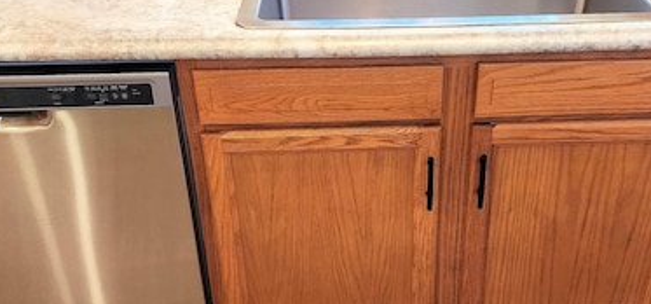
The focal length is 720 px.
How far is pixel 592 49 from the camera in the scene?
1232mm

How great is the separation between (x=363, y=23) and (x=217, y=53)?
0.84 ft

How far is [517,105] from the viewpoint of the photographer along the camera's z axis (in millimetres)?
1307

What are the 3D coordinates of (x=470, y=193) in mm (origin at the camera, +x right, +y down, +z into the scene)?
(287, 81, 1418)

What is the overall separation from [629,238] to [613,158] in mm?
215

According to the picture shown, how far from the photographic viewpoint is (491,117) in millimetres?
1323

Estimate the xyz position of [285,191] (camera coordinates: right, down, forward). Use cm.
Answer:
(-8, 8, 141)

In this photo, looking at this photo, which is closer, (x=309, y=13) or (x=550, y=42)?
(x=550, y=42)

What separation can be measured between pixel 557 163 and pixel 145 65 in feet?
2.56

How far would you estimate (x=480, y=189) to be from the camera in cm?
140

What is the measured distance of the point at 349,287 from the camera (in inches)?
60.8

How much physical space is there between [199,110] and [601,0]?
0.93 metres

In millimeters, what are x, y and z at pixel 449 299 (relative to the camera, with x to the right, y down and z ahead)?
(272, 323, 1574)

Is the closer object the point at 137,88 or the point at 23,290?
the point at 137,88

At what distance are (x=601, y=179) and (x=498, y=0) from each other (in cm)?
54

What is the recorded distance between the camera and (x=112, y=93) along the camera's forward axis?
4.15 ft

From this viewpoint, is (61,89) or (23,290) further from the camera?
(23,290)

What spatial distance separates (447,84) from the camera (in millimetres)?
1287

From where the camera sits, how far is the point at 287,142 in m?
1.34

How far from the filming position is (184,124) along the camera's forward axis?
1.33 metres

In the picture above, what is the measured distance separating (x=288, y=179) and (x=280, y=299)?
315 millimetres
